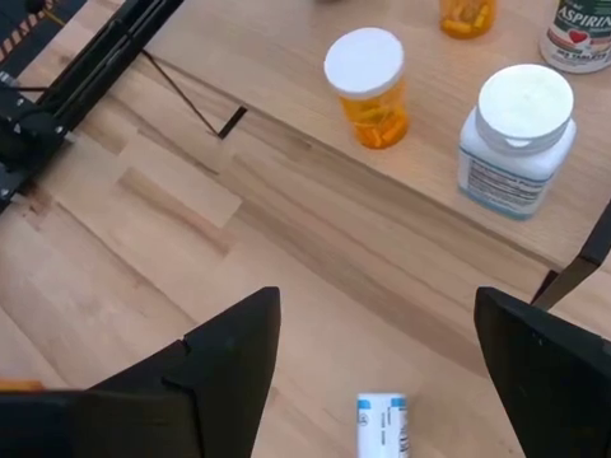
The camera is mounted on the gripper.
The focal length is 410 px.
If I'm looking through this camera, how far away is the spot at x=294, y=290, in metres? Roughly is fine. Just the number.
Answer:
0.42
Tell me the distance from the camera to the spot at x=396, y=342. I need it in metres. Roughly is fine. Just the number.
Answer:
0.37
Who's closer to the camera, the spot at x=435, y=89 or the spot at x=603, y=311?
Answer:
spot at x=435, y=89
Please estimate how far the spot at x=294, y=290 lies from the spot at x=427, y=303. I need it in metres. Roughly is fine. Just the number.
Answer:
0.13
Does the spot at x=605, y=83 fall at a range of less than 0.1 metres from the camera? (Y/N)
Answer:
N
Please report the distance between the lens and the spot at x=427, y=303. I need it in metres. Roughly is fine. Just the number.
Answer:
0.38
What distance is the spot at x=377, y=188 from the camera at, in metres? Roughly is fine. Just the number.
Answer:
0.43
